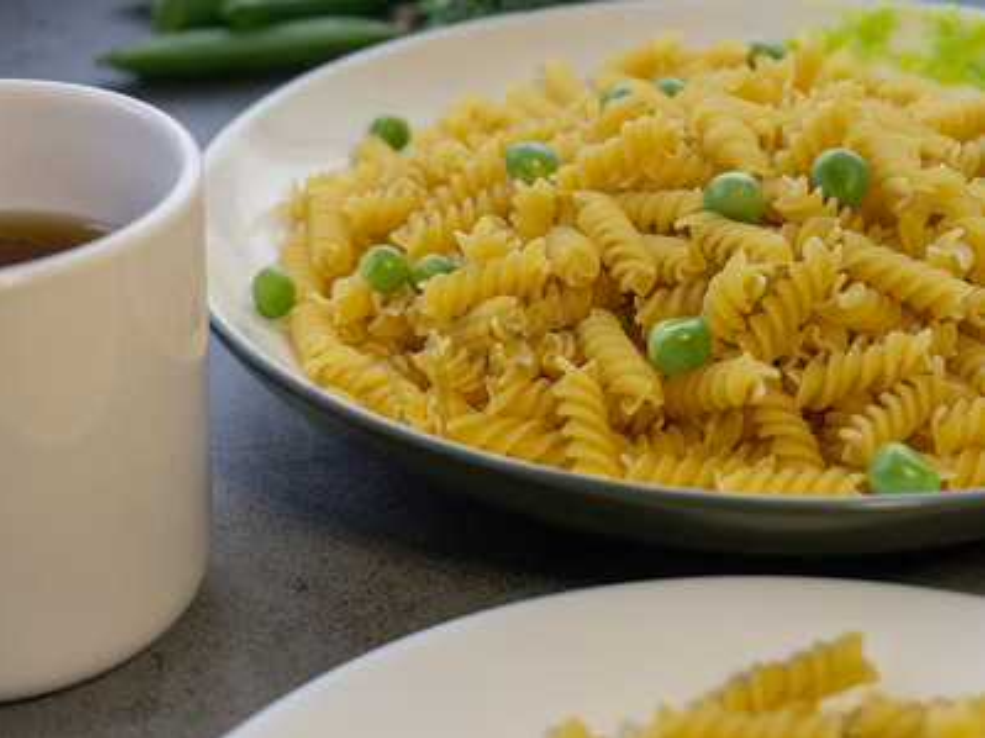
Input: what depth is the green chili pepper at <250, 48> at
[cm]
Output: 75.7 cm
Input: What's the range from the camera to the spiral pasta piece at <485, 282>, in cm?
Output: 48.5 cm
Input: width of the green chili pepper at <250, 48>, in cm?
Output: 1.3 cm
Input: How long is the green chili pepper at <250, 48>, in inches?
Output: 3.8 in
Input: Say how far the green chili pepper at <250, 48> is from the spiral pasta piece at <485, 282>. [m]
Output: 0.294 m
